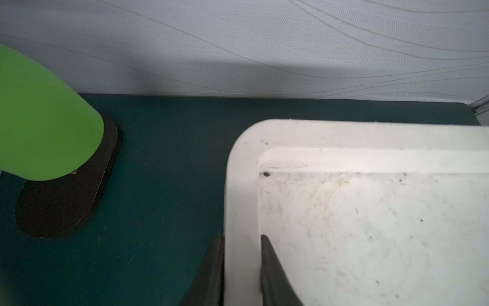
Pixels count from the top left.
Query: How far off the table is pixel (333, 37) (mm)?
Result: ~144 mm
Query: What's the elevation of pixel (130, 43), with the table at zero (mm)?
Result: ~117 mm
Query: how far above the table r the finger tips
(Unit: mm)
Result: ~237 mm
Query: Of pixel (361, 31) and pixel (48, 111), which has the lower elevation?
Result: Pixel (361, 31)
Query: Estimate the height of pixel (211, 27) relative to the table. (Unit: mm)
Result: ~149 mm
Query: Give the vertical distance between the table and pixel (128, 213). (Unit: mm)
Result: ~0 mm
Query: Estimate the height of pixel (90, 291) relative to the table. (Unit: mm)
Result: ~0 mm
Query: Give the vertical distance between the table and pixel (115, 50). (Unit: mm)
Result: ~101 mm
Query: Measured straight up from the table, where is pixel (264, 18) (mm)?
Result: ~167 mm
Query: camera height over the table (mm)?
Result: ~344 mm
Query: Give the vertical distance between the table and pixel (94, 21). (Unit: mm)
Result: ~149 mm
